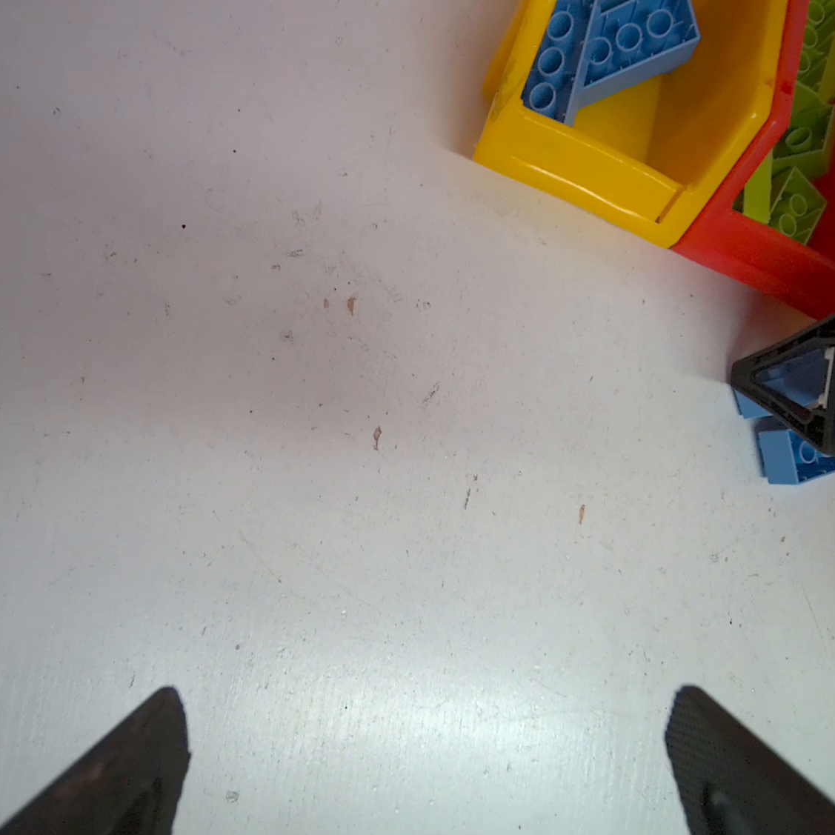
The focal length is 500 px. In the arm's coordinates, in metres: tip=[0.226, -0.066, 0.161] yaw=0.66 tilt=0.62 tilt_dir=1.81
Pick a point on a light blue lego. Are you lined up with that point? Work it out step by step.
Light blue lego: pixel (791, 458)
Going straight down, the gripper lands at: (333, 580)
Gap right in the picture: about 0.262 m
Gap up in the picture: about 0.057 m
Picture right, in the arm's axes = (cos(yaw), sin(yaw)) = (cos(0.66), sin(0.66)) = (0.790, 0.613)
Picture up, in the arm's axes = (-sin(yaw), cos(yaw)) = (-0.613, 0.790)
Move = gap right * picture right + gap up * picture up = 0.262 * (0.790, 0.613) + 0.057 * (-0.613, 0.790) = (0.172, 0.206) m
Goal = tip + move = (0.226, -0.066) + (0.172, 0.206) = (0.398, 0.140) m
Distance to move = sqrt(0.172^2 + 0.206^2) = 0.268 m
Lined up (within 0.02 m)? 0.268 >= 0.02, so no
